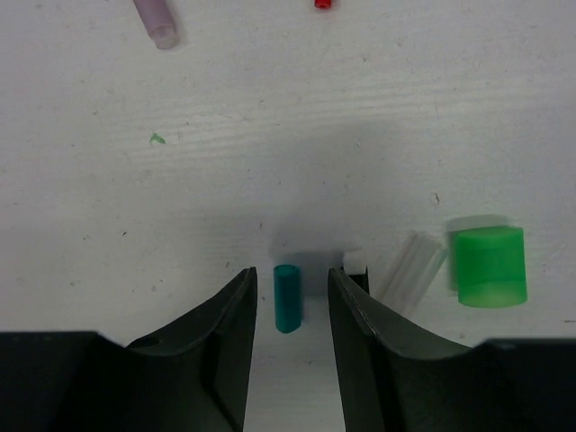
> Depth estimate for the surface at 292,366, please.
Around 18.1 centimeters.
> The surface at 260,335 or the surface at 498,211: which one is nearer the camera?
The surface at 498,211, by the look of it.
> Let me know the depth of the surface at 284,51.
It's 15.0 centimeters away.
